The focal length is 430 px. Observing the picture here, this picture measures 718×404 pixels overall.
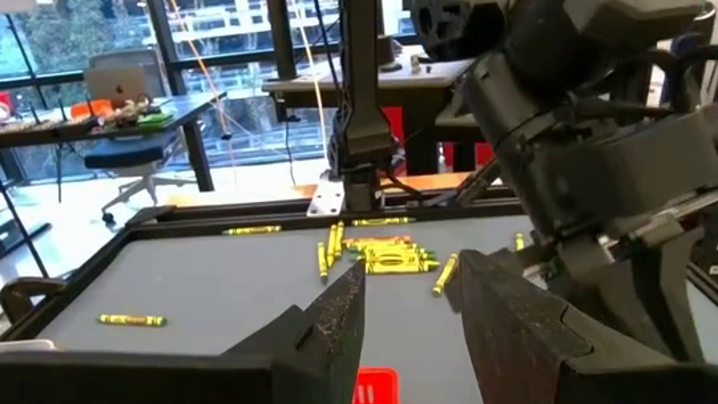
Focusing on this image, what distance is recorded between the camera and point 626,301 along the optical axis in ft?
0.715

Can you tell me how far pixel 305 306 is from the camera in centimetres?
46.7

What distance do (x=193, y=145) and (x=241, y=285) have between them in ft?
6.232

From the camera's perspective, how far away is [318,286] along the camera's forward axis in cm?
51.3

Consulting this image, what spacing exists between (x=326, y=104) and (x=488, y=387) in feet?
3.212

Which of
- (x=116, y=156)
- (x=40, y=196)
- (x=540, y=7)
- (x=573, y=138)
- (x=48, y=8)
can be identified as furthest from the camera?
(x=40, y=196)

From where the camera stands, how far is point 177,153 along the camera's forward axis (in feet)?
9.798

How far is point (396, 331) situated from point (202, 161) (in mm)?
2088

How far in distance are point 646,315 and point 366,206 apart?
17.66 inches

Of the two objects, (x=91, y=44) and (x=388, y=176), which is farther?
(x=91, y=44)

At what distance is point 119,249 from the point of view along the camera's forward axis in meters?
0.637

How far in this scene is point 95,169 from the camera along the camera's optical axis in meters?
2.774

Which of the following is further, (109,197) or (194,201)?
(109,197)

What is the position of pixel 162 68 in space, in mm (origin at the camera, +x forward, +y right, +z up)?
(3277, -1502, 1023)

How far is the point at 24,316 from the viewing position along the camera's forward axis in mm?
492

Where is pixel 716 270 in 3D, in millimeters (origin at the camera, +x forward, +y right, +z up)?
(624, 526, -101)

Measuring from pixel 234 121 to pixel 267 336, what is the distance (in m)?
3.354

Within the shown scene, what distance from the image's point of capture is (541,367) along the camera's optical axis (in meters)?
0.063

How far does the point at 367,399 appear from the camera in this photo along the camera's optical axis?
1.031ft

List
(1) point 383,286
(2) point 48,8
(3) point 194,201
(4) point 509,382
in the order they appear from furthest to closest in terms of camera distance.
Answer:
(2) point 48,8 > (3) point 194,201 > (1) point 383,286 > (4) point 509,382

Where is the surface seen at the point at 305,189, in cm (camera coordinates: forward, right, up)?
(76.3, -9.5, 2.3)

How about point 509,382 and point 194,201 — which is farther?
point 194,201

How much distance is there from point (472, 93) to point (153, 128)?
72.82 inches
